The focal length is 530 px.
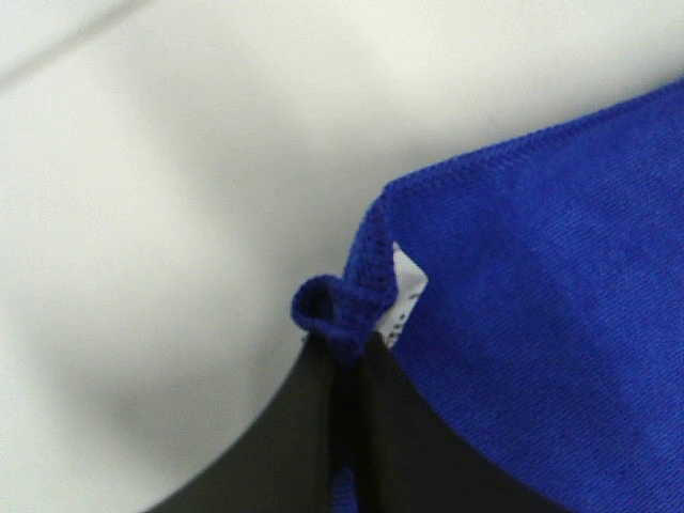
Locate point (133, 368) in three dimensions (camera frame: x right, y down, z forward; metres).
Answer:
(-0.061, 0.040, 0.157)

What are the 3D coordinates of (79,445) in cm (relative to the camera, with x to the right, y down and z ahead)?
(-7.5, 6.1, 15.4)

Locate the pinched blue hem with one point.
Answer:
(326, 309)

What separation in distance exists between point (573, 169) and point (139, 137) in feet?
0.445

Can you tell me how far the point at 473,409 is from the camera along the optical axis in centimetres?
15.3

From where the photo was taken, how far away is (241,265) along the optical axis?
0.162 meters

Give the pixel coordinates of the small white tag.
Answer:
[405,291]

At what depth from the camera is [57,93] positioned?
6.48 inches

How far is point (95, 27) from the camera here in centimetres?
16.8

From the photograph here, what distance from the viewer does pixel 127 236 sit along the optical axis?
16.1cm

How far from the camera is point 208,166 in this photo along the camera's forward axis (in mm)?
165

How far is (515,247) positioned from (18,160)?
15.3cm

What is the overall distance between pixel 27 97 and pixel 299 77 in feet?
0.276

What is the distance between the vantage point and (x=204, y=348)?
0.159 metres

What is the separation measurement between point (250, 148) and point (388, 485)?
0.122 m

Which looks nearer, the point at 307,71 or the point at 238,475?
the point at 238,475

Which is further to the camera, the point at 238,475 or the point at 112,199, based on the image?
the point at 112,199

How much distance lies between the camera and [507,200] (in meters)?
0.163
